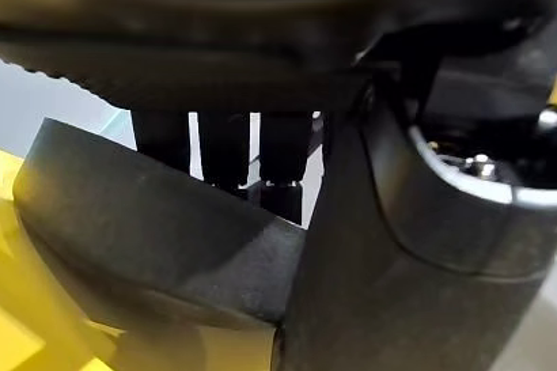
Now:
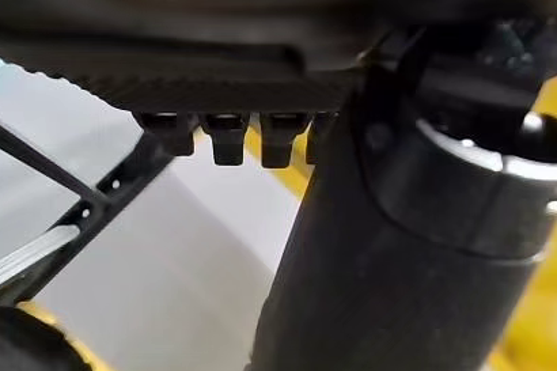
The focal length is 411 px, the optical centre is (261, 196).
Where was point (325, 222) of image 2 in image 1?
on the gripper
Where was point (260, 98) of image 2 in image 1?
on the gripper
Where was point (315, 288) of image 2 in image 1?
on the gripper
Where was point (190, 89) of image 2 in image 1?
on the gripper
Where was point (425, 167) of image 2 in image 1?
on the gripper
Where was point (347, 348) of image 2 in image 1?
on the gripper
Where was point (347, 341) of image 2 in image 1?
on the gripper
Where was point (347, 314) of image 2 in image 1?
on the gripper
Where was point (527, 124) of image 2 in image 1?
on the gripper
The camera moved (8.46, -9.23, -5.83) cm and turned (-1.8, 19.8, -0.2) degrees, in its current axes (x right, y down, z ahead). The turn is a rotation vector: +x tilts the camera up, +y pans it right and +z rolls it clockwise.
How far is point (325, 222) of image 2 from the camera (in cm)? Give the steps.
Same point in image 1: it moves with the camera, so can't triangulate
Depth ≈ 6.2 cm
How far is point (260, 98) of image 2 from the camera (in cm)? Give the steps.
Same point in image 1: it moves with the camera, so can't triangulate
Depth ≈ 7.6 cm
